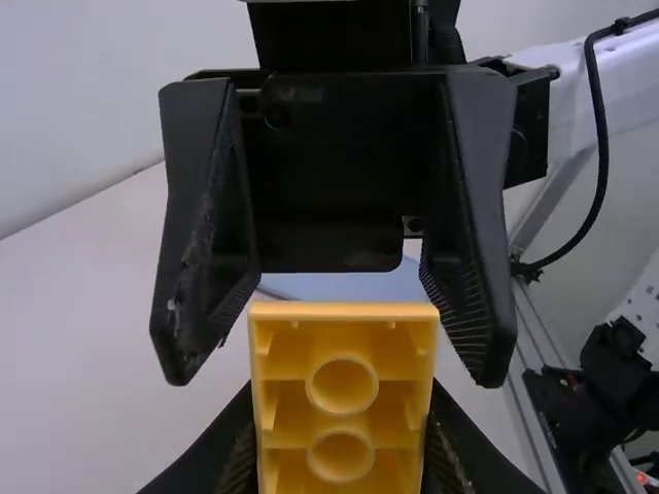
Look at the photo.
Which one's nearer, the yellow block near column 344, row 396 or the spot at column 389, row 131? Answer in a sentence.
Comparing the yellow block near column 344, row 396 and the spot at column 389, row 131, the smaller distance from the camera belongs to the yellow block near column 344, row 396.
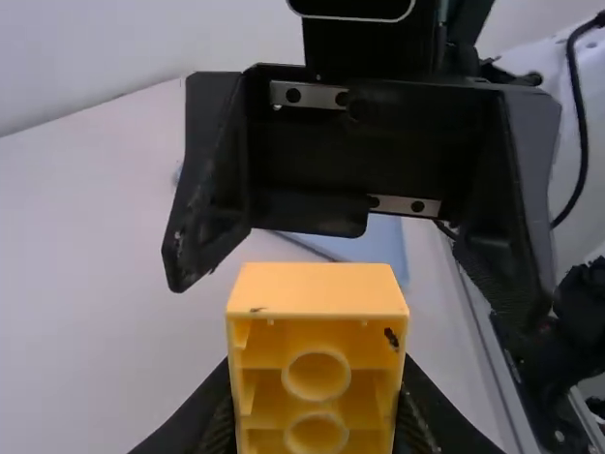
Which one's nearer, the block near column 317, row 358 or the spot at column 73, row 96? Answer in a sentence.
Comparing the block near column 317, row 358 and the spot at column 73, row 96, the smaller distance from the camera belongs to the block near column 317, row 358.
